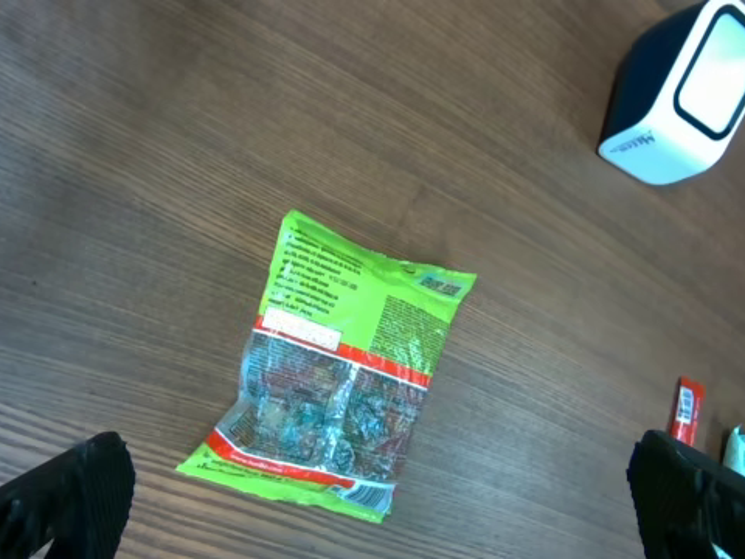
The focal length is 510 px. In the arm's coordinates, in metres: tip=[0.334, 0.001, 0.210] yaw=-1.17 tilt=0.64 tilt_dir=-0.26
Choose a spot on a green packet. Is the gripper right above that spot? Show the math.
Green packet: pixel (306, 444)
Going straight down, the gripper lands at: (224, 346)
Error right in the image ≈ 0.043 m
Error up in the image ≈ -0.054 m
Image right, in the arm's axes = (cos(yaw), sin(yaw)) = (cos(-1.17), sin(-1.17)) = (0.390, -0.921)
Image up, in the arm's axes = (-sin(yaw), cos(yaw)) = (0.921, 0.390)
Move = error right × image right + error up × image up = 0.043 × (0.390, -0.921) + (-0.054) × (0.921, 0.390) = (-0.033, -0.061) m
Target = tip + move = (0.334, 0.001) + (-0.033, -0.061) = (0.301, -0.060) m
Length of the move = √((-0.033)² + (-0.061)²) = 0.069 m
Lined up (within 0.02 m)? 0.069 ≥ 0.02, so no
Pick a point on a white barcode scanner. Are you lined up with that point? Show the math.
White barcode scanner: pixel (696, 67)
Going straight down, the gripper lands at: (224, 346)
Error right in the image ≈ 0.325 m
Error up in the image ≈ 0.205 m
Image right, in the arm's axes = (cos(yaw), sin(yaw)) = (cos(-1.17), sin(-1.17)) = (0.390, -0.921)
Image up, in the arm's axes = (-sin(yaw), cos(yaw)) = (0.921, 0.390)
Move = error right × image right + error up × image up = 0.325 × (0.390, -0.921) + 0.205 × (0.921, 0.390) = (0.316, -0.219) m
Target = tip + move = (0.334, 0.001) + (0.316, -0.219) = (0.650, -0.218) m
Length of the move = √(0.316² + (-0.219)²) = 0.384 m
Lined up (within 0.02 m)? 0.384 ≥ 0.02, so no
